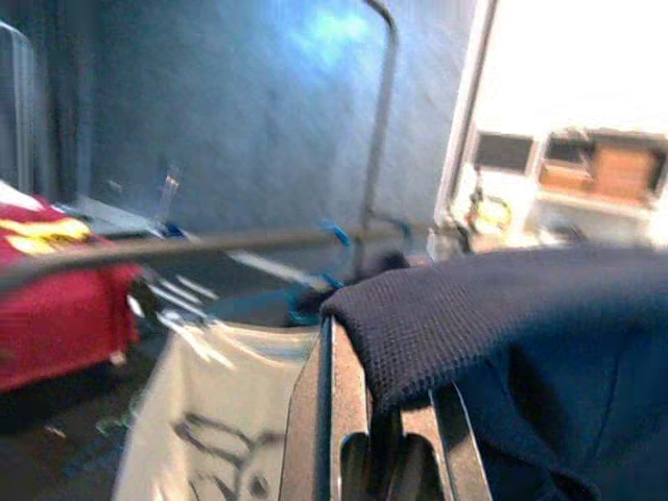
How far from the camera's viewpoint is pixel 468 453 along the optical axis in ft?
0.213

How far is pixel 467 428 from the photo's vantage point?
0.067m

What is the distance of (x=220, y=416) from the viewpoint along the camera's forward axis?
0.527 m

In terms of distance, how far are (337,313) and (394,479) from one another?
0.030 meters

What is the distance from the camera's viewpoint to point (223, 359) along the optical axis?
20.19 inches

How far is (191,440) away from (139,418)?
69mm

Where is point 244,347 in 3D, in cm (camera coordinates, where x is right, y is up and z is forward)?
(-11.2, -11.8, 51.9)

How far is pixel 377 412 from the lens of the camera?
0.070 meters

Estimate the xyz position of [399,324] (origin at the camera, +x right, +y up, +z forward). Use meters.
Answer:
(0.012, -0.014, 0.079)

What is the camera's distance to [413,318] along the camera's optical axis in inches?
3.17

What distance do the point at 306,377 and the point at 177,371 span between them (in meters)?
0.479

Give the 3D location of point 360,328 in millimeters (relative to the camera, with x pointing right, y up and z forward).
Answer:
(5, -15, 79)

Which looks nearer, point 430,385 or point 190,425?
point 430,385

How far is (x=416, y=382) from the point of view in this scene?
6.9 centimetres

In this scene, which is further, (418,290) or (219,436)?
(219,436)

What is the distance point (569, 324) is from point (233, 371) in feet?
1.583

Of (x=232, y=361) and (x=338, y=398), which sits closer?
(x=338, y=398)

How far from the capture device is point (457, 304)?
8.4 cm

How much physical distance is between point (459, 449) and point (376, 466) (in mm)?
14

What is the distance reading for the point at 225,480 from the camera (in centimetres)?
53.6

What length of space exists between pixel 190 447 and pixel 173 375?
9.9 cm
